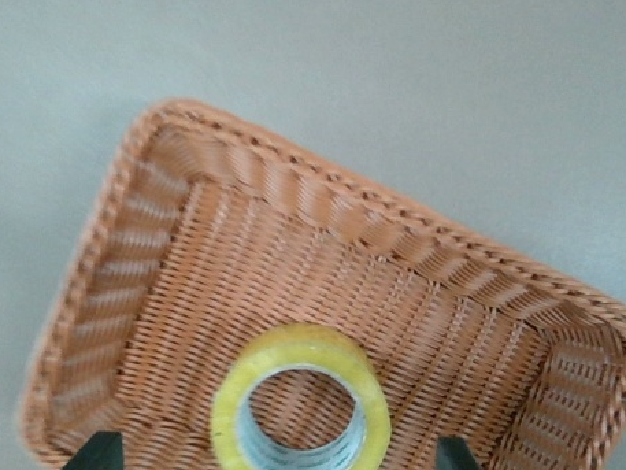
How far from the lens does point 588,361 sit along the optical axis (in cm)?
34.3

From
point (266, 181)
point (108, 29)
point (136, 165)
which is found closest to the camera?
point (136, 165)

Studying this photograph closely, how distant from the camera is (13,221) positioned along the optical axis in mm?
379

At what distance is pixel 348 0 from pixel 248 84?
88mm

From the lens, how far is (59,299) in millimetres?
317

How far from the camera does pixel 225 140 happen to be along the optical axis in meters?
0.32

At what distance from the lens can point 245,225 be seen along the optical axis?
37.3 cm

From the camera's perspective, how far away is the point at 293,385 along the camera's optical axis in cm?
38.1

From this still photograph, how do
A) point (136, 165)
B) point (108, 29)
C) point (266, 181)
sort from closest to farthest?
point (136, 165)
point (266, 181)
point (108, 29)

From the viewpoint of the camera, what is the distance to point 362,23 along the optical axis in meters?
0.37

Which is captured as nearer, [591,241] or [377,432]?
[377,432]

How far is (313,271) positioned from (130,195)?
13.2 cm

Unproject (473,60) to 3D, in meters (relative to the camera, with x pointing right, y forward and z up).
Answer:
(0.110, 0.371, 0.119)

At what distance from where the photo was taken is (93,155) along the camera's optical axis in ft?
1.23

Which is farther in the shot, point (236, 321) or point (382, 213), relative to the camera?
point (236, 321)

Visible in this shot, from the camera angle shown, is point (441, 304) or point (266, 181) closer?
point (266, 181)

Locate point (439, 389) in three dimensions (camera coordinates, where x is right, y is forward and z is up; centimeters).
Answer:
(9.1, 37.8, -11.2)

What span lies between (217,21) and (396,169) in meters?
0.16

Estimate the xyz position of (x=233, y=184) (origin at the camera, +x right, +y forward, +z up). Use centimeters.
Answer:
(-5.4, 36.7, 3.4)

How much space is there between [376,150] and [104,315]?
21.5 centimetres

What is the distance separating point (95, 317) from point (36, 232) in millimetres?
89

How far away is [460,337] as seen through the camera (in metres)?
0.38

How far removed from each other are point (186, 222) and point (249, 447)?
0.522ft
